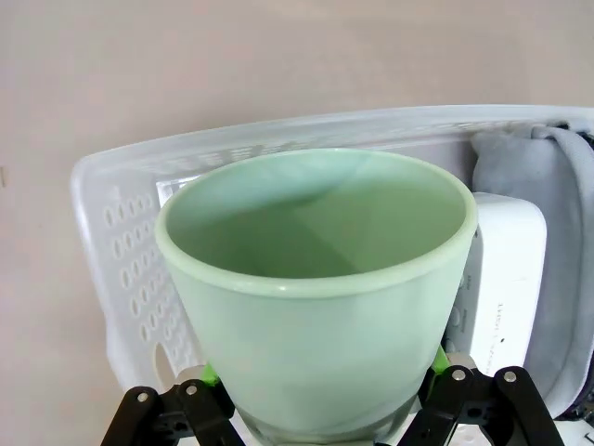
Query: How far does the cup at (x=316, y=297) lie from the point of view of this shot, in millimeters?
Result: 55 millimeters
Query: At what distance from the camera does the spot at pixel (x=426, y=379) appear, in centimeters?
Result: 9.8 centimeters
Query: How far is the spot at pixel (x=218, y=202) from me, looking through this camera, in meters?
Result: 0.100 meters
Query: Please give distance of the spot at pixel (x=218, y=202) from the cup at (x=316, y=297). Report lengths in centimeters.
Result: 5.6 centimeters
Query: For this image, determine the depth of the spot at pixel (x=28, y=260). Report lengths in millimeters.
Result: 162 millimeters
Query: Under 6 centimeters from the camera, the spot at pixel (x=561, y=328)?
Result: no
